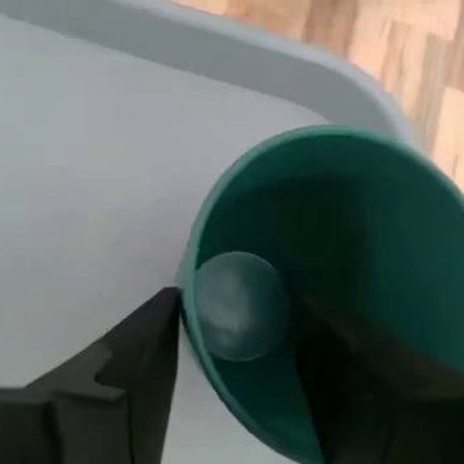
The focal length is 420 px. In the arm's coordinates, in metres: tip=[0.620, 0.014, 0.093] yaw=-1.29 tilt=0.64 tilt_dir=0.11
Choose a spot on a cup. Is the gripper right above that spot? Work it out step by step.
Cup: pixel (346, 285)
Spot straight below the gripper: (206, 319)
Error right in the picture: about 0.038 m
Error up in the picture: about 0.008 m
Picture right, in the arm's axes = (cos(yaw), sin(yaw)) = (cos(-1.29), sin(-1.29)) = (0.277, -0.961)
Picture up, in the arm's axes = (-sin(yaw), cos(yaw)) = (0.961, 0.277)
Move = error right * picture right + error up * picture up = 0.038 * (0.277, -0.961) + 0.008 * (0.961, 0.277) = (0.018, -0.034) m
Target = tip + move = (0.620, 0.014) + (0.018, -0.034) = (0.638, -0.020) m
Length of the move = sqrt(0.018^2 + (-0.034)^2) = 0.038 m
Lined up (within 0.02 m)? 0.038 >= 0.02, so no
